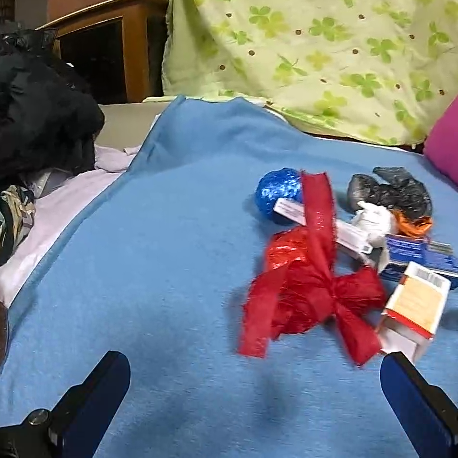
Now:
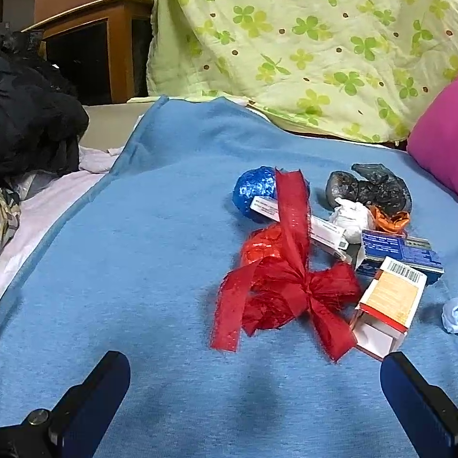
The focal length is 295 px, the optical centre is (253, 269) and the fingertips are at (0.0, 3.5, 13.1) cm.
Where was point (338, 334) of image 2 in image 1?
[363, 340]
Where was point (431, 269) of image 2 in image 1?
[454, 274]
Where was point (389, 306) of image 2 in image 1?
[414, 312]
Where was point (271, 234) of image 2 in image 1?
[296, 237]
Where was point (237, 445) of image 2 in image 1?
[261, 452]
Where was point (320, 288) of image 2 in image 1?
[346, 292]
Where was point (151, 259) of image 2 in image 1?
[172, 261]
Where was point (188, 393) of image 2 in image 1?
[212, 399]
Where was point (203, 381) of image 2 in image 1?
[227, 387]
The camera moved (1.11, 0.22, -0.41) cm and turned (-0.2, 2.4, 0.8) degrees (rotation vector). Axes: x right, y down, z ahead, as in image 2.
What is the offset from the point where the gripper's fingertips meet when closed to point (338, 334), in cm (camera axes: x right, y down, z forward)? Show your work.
Same point in image 1: (363, 340)
Lens distortion: too large to triangulate
Estimated depth ≈ 22.5 cm
Right of the camera ≈ 6.8 cm
Down from the camera ≈ 5.3 cm
Offset = (right, down, depth) - fingertips = (6.8, 5.3, 22.5) - (0.0, 3.5, 13.1) = (6.8, 1.8, 9.4) cm
Between the fingers? no
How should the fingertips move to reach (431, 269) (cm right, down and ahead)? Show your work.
Same point in image 1: (454, 274)
Lens distortion: too large to triangulate
Estimated depth ≈ 26.0 cm
Right of the camera ≈ 18.1 cm
Down from the camera ≈ 0.0 cm
Offset = (right, down, depth) - fingertips = (18.1, 0.0, 26.0) - (0.0, 3.5, 13.1) = (18.1, -3.5, 12.9) cm
Between the fingers? no
